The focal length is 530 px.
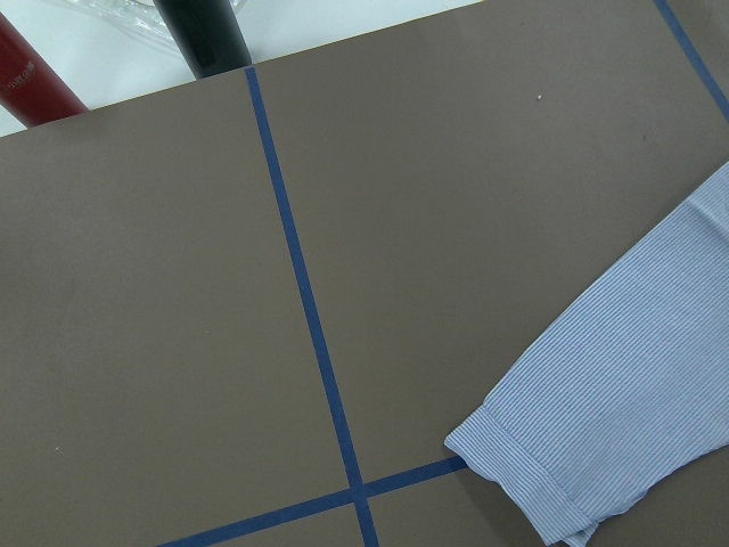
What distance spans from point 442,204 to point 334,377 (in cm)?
17.4

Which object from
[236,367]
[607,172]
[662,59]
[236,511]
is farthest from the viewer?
[662,59]

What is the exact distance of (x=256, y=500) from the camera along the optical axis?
39.4 centimetres

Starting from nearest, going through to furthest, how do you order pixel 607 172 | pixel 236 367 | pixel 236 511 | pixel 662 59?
1. pixel 236 511
2. pixel 236 367
3. pixel 607 172
4. pixel 662 59

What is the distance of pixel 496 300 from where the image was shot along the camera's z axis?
42.9cm

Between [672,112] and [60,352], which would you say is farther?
[672,112]

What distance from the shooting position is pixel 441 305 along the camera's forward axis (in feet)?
1.414

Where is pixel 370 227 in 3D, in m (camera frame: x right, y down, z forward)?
(0.005, -0.043, 0.457)

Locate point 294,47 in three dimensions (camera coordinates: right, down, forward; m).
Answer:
(-0.080, -0.261, 0.604)

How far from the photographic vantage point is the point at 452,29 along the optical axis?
0.517m

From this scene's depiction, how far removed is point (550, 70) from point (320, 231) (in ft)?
0.868

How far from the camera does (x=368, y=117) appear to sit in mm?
492

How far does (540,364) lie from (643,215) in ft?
0.516

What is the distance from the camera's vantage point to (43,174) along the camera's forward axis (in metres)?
0.496

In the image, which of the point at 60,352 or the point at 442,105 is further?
the point at 442,105

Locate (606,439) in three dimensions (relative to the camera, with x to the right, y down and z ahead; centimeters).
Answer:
(17.6, 11.9, 38.6)

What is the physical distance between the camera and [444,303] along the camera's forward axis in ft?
1.416

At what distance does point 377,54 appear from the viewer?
1.686ft

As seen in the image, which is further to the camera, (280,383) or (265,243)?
(265,243)

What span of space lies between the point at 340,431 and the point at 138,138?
1.086 feet

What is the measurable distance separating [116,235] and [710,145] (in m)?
0.527

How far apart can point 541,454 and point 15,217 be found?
0.495 metres

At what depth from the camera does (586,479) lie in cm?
37.8
